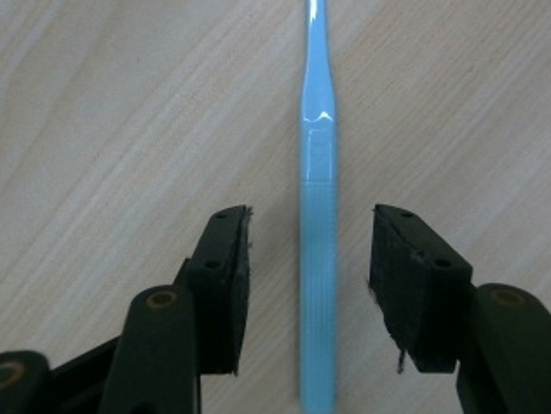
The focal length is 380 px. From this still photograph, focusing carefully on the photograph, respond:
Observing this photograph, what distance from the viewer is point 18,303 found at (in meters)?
0.14

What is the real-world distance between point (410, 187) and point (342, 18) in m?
0.06

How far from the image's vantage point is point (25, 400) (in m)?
0.05

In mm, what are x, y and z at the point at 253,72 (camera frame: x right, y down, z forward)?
(-7, -46, 130)

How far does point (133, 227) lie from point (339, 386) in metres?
0.10

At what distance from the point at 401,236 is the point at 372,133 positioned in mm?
60

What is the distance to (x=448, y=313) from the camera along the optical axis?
71mm

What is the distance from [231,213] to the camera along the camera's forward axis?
96mm

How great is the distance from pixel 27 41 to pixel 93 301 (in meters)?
0.09

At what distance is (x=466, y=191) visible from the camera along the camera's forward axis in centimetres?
13.4

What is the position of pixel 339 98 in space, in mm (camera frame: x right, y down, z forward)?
(22, -37, 131)

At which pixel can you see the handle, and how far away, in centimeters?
(318,261), 13.1 centimeters

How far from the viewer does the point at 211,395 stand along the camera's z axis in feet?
0.47

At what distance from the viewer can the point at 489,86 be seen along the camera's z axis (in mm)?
130

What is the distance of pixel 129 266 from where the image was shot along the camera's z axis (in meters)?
0.14
